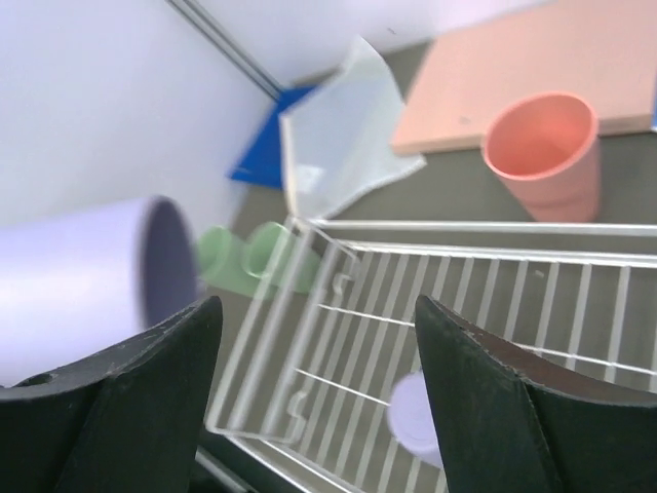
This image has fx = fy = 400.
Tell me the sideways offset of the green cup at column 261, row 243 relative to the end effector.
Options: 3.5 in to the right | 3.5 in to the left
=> 3.5 in to the left
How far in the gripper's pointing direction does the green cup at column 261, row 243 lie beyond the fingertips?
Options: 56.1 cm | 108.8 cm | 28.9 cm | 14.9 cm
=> 28.9 cm
